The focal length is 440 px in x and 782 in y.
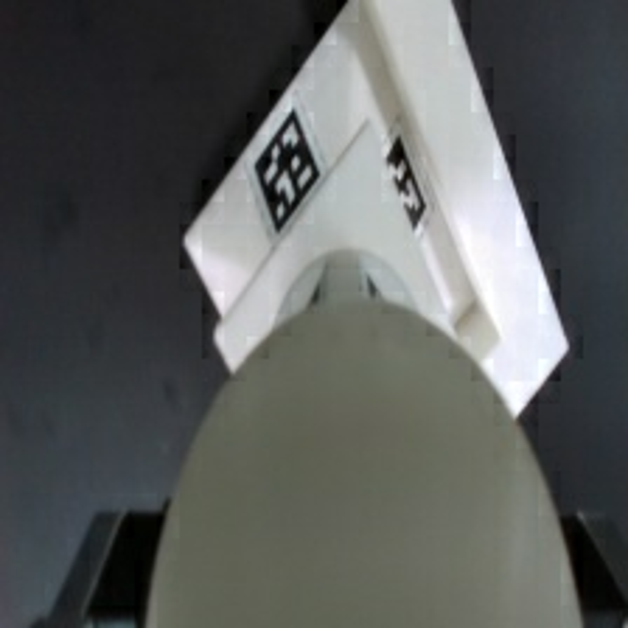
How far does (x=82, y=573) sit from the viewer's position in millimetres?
87

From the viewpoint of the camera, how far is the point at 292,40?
0.174 metres

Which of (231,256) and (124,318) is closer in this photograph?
(231,256)

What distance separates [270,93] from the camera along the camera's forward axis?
17.8 centimetres

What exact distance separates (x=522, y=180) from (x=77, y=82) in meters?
0.182

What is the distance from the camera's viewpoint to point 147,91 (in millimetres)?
175

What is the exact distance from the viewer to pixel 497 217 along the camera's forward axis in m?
0.160

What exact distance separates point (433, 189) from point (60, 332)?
160mm

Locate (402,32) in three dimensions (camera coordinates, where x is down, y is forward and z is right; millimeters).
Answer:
(-51, 147, 28)

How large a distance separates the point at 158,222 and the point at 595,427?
0.206 m

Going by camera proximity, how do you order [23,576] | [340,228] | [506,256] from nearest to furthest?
[340,228], [506,256], [23,576]

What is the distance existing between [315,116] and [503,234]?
7.3cm

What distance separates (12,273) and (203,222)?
84mm

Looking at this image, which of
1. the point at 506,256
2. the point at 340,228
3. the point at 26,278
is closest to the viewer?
the point at 340,228

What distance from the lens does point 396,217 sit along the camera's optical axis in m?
0.125

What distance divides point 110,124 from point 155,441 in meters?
0.080

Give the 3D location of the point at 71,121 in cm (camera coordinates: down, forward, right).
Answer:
(-4.2, 17.6, -9.8)

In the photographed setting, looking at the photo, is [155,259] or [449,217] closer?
[449,217]

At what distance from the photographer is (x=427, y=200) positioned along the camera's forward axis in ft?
0.581

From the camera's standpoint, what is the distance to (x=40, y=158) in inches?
7.01

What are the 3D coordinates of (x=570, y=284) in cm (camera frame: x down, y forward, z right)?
(-0.6, 19.7, 11.2)

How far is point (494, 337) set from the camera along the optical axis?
170 mm

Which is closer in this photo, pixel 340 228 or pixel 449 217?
pixel 340 228
